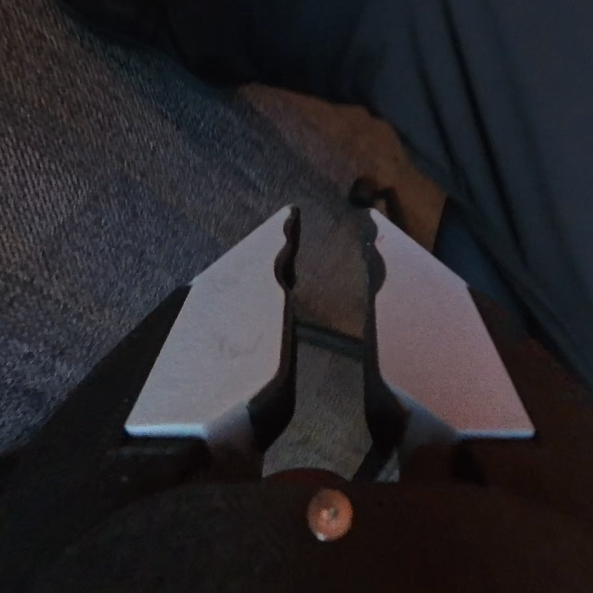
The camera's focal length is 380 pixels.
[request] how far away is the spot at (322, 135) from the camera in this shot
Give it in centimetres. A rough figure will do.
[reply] 75 cm.
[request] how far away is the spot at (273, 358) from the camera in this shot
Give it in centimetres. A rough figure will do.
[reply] 8 cm.
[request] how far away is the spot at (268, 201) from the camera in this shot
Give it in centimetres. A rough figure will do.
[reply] 68 cm.
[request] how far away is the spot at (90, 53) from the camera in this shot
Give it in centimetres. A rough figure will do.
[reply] 55 cm.
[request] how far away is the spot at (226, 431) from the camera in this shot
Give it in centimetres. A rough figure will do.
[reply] 7 cm.
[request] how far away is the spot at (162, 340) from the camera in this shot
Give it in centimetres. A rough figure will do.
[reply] 8 cm.
